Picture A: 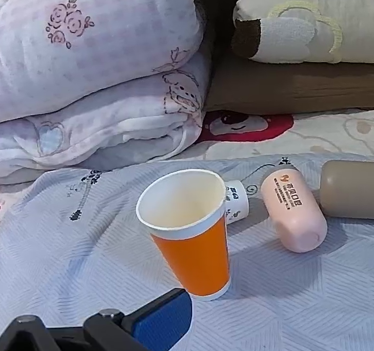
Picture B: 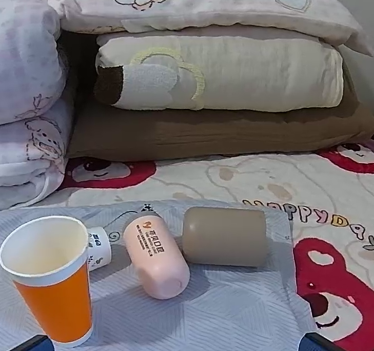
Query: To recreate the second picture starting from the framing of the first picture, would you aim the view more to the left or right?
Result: Right.
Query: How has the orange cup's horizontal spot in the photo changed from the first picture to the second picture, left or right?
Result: Left.
